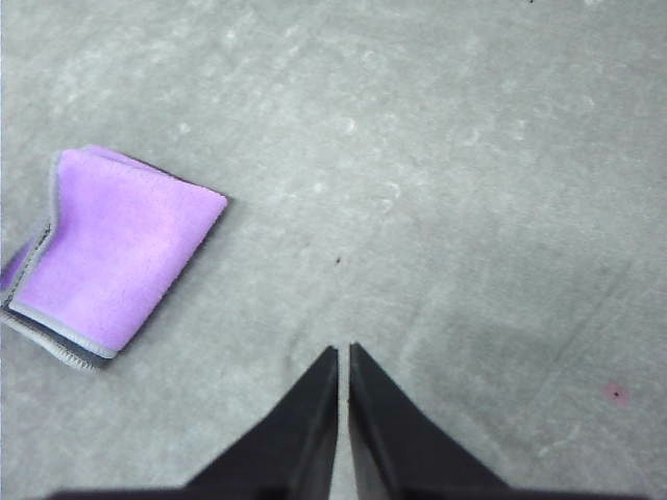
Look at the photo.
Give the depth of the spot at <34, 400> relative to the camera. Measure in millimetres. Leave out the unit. 286
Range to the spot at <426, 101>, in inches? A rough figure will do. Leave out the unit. 13
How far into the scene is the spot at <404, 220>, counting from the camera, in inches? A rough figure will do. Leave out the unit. 11
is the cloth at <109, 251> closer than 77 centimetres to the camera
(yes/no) yes
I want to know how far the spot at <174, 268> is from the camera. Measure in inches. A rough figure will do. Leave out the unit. 12
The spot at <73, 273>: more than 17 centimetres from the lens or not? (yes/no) yes
